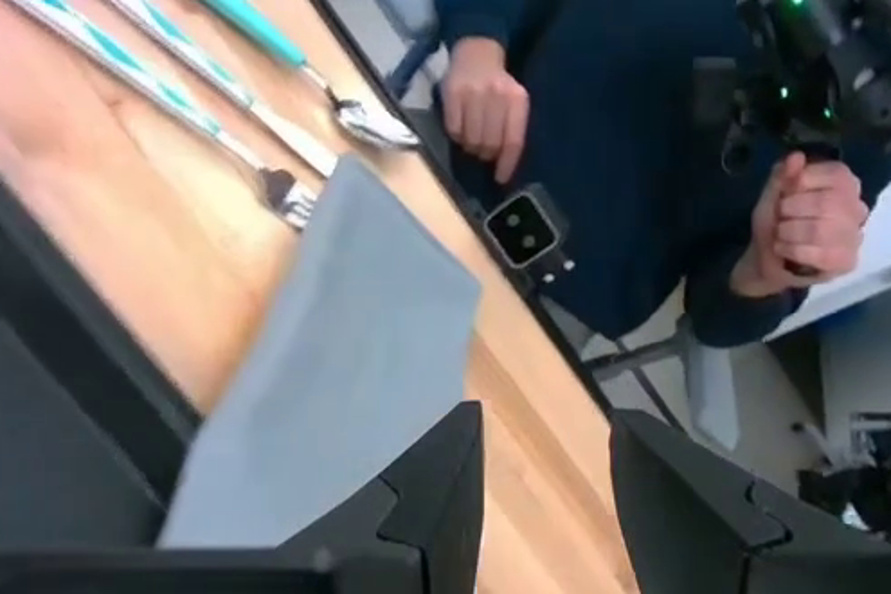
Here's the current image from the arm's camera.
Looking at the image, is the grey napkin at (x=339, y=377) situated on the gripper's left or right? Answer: Pretty sure it's left.
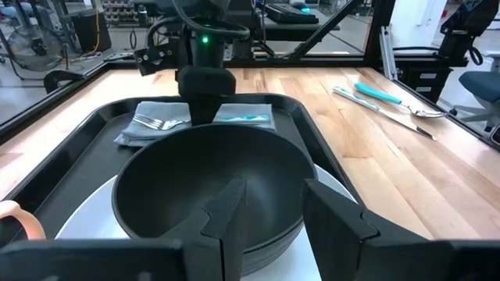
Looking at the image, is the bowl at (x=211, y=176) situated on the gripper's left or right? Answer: Pretty sure it's left.
